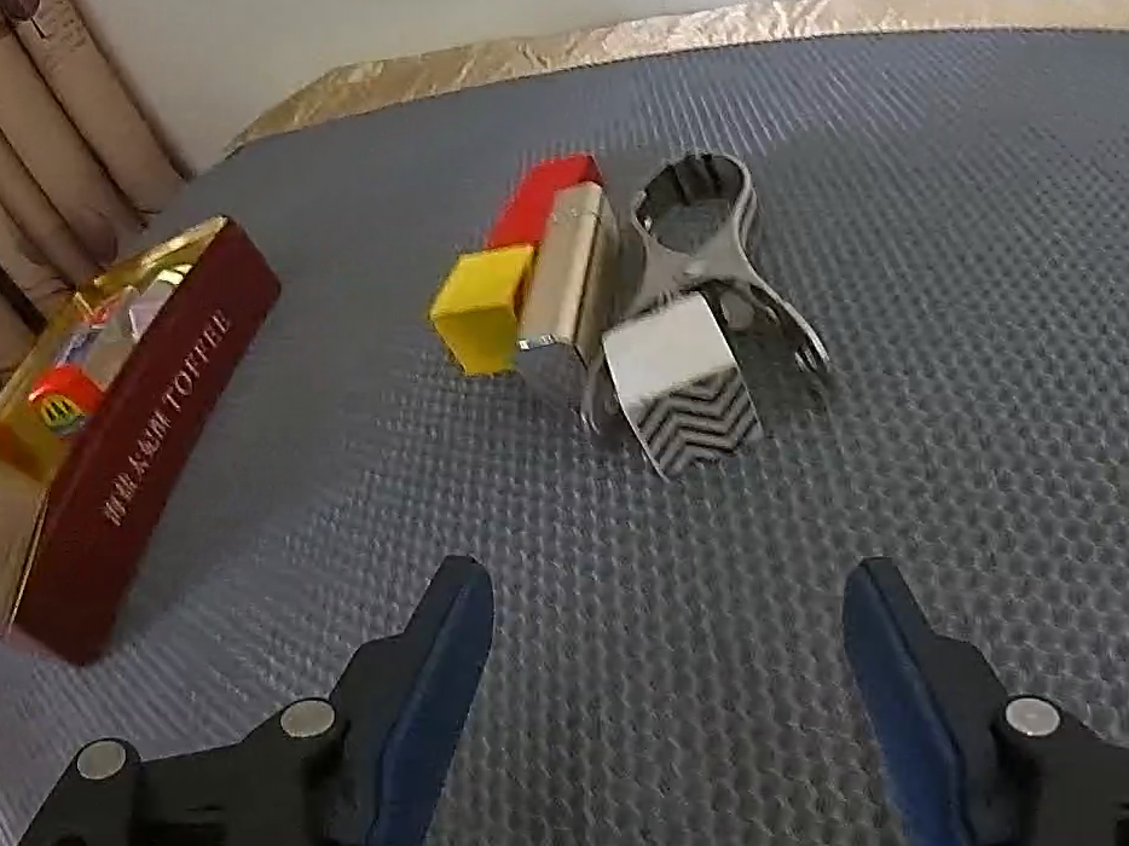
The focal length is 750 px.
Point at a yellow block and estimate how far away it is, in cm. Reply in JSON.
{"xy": [484, 305], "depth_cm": 22.2}
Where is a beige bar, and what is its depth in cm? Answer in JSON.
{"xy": [568, 274], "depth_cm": 21.4}
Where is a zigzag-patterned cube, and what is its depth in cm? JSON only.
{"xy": [689, 383], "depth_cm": 17.4}
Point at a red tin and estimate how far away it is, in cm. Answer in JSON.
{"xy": [157, 432], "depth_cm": 26.1}
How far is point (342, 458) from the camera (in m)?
0.239
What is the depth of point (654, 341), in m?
0.187
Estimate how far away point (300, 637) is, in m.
0.188
